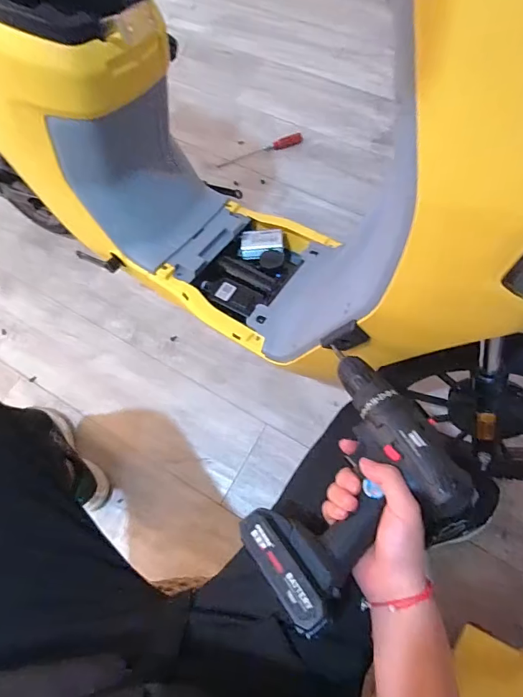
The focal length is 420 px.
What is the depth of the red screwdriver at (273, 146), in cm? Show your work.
Opposite edges: (216, 166), (303, 136)
Real size across the line of sight ~ 26.2 cm
Size in pixels = sqrt((303 - 216)**2 + (166 - 136)**2) = 92 px
Distance = focal length * real size / size in pixels = 420 * 26.2 / 92 = 119.6 cm
